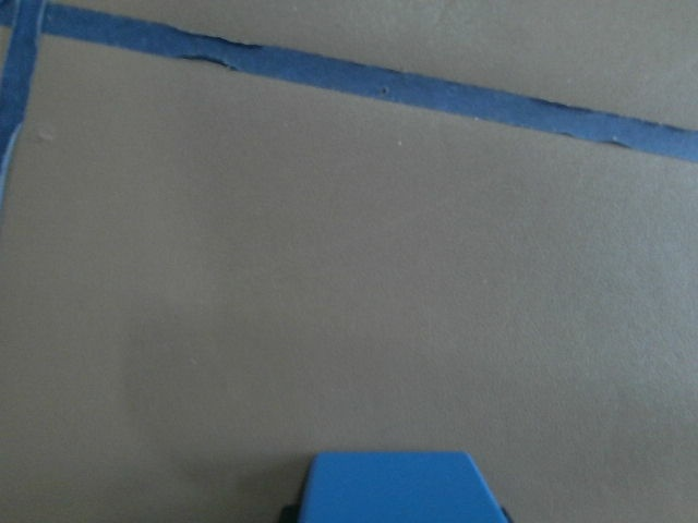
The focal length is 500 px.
distance camera pixel <577, 156>
Round it. 6 inches.
What is the direct line distance between pixel <237, 415> and pixel <236, 238>? Round it. 2 inches.
Let me know the depth of pixel <236, 238>. Round it. 6 inches.
In this picture, how far from the camera is pixel <353, 162>? Round it. 6 inches.
